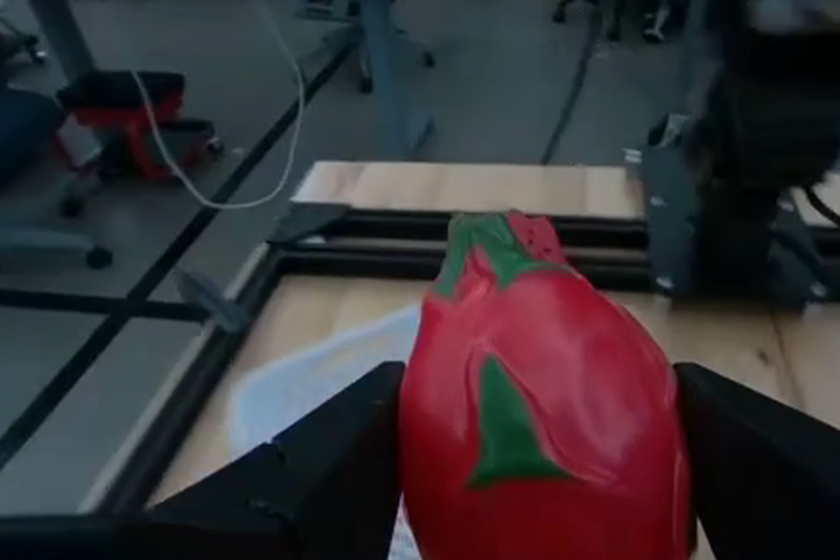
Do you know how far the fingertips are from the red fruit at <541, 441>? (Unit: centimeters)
2.8 centimeters.
